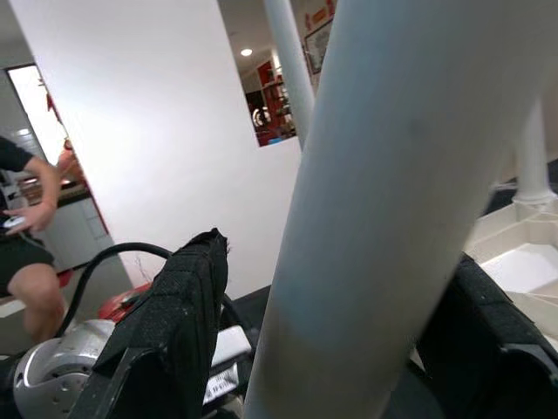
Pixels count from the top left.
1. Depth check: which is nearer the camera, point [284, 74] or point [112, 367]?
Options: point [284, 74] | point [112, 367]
point [112, 367]
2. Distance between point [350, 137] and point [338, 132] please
0.003 m
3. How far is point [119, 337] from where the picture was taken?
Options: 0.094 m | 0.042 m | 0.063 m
0.063 m
